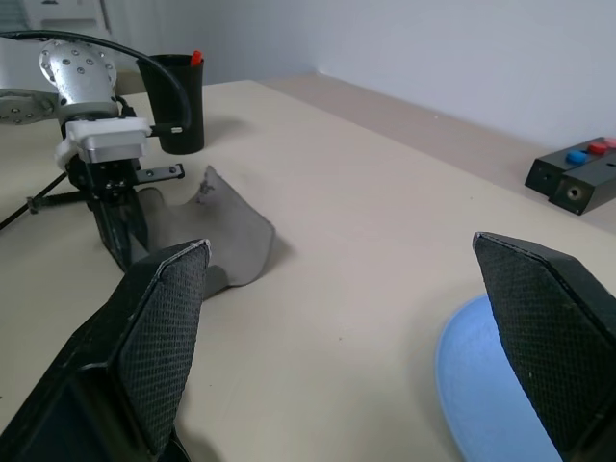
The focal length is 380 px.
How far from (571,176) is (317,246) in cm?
31.1

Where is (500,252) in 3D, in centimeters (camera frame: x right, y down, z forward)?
(4.5, 0.5, 8.8)

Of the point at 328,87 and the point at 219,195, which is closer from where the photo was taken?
the point at 219,195

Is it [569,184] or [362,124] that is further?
[362,124]

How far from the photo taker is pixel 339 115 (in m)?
0.704

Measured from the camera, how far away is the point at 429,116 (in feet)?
2.378

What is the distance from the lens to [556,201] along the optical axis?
0.451 m

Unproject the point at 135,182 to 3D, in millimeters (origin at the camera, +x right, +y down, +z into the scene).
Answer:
(-147, -42, 327)

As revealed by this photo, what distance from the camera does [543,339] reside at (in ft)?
0.234

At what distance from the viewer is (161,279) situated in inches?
2.81

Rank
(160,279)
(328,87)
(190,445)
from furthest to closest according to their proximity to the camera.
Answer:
(328,87), (190,445), (160,279)

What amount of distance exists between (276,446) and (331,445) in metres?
0.030

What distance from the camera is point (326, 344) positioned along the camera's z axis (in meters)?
0.268

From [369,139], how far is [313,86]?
0.333 metres

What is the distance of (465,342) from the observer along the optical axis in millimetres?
259

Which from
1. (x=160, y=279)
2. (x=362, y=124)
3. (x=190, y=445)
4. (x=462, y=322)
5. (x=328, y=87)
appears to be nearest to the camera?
(x=160, y=279)

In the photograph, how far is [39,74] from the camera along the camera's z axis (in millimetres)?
301

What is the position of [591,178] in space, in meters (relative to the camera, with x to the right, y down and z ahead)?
(0.325, -0.059, 0.427)

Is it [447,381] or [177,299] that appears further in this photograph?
[447,381]

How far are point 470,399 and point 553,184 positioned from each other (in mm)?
343

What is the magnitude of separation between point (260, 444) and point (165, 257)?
0.567 ft

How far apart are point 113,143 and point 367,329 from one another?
227 mm

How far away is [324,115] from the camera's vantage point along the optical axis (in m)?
0.701
